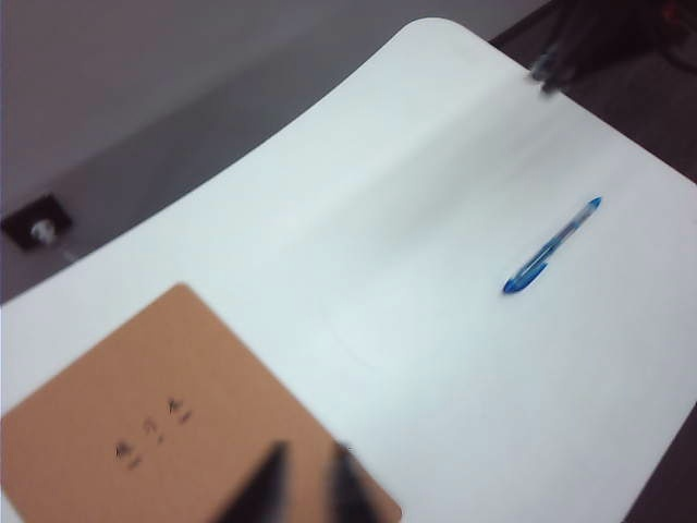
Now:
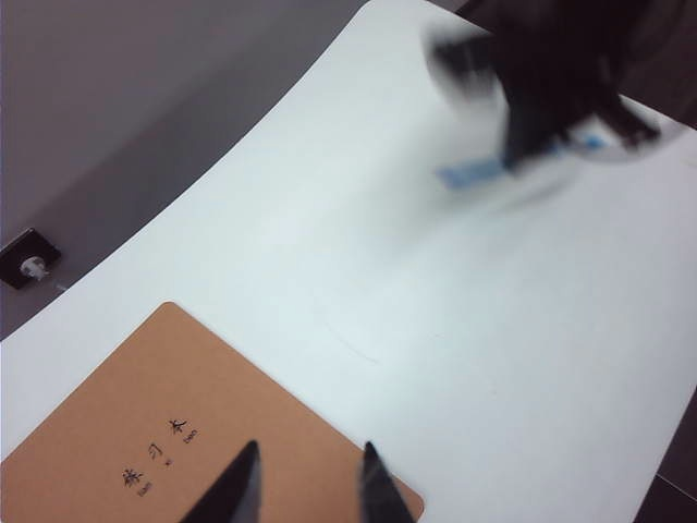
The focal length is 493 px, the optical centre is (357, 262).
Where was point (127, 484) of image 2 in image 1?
[119, 457]
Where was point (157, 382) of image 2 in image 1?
[160, 361]
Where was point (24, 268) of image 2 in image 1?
[35, 231]
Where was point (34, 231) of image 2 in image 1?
[51, 194]
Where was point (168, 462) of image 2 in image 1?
[160, 440]
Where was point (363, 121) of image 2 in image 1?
[390, 135]
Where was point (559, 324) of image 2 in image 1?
[555, 357]
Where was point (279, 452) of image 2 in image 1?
[269, 445]
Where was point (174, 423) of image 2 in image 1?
[172, 403]
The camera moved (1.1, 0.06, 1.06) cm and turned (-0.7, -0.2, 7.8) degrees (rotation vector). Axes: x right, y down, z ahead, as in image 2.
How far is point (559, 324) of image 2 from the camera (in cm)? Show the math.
In image 1: (555, 357)
Lens distortion: small
Corrected for the turn = (555, 357) rotated by (0.7, 0.2, -7.8) degrees = (567, 323)
Disparity in x = 567 - 559 = 8 px, too small to triangulate
Depth ≈ 39.8 cm
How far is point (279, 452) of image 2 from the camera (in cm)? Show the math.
In image 1: (269, 445)
Lens distortion: small
Corrected for the turn = (269, 445) rotated by (0.7, 0.2, -7.8) degrees = (296, 448)
Disparity in x = 296 - 279 = 17 px
Pixels from centre = 296 - 357 = -61 px
Depth = (focal length * move right - pixels from centre * move ahead) / disparity = (493 * 1.1 - (-61) * 1.06) / 17 = (542.3 - (-64.66)) / 17 = 606.96 / 17 = 35.7 cm
